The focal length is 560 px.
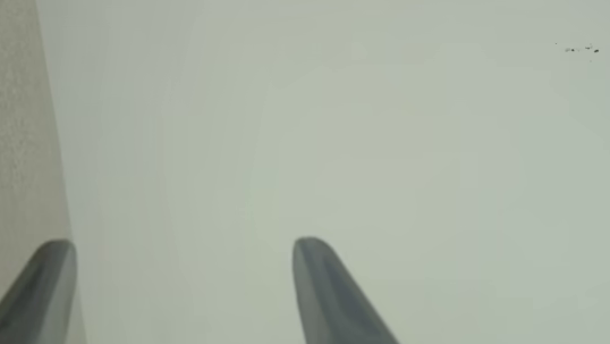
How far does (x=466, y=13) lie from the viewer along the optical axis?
59.3 centimetres

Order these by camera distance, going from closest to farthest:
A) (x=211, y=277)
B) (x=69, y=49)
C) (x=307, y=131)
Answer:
(x=69, y=49) < (x=307, y=131) < (x=211, y=277)

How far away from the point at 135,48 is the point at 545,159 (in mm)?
473

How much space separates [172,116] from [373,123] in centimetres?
22.2

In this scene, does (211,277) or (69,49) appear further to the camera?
(211,277)

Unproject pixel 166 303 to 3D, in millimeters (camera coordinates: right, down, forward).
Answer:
(-193, 183, 740)

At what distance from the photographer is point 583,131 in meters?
0.665

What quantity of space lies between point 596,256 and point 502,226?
0.133 meters

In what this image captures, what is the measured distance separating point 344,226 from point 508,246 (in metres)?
0.207

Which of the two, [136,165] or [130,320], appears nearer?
[136,165]

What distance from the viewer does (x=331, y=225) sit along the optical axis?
2.285 ft

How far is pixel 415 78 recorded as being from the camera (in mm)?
619

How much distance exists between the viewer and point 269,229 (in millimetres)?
695

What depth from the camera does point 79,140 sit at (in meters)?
0.613

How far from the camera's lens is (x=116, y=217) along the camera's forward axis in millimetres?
666

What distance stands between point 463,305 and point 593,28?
36.7 centimetres

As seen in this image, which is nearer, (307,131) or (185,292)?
(307,131)

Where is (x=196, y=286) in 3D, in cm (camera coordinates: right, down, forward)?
(-14.7, 15.5, 73.0)

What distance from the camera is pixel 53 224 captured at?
350 mm

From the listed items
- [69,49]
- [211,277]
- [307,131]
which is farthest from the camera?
[211,277]

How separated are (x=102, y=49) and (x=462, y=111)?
1.285 feet

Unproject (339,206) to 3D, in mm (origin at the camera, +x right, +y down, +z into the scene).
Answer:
(39, 41, 687)

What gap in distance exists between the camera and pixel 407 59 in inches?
23.95
